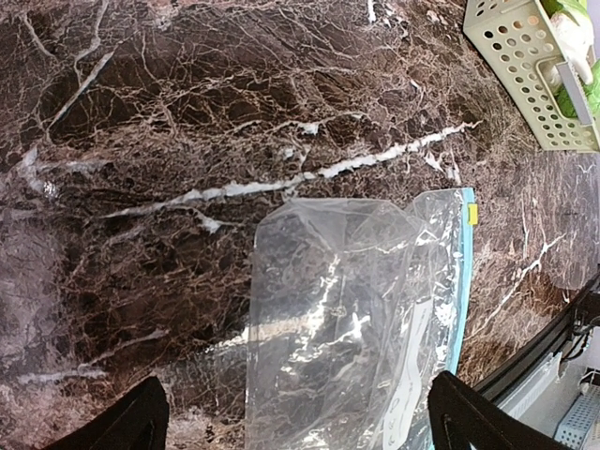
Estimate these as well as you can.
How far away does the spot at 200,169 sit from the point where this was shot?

13.8 centimeters

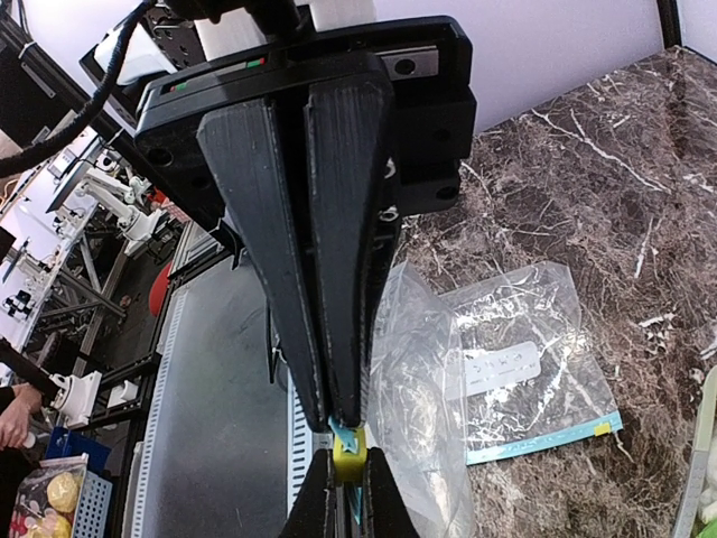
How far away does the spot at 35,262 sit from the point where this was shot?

259.9 centimeters

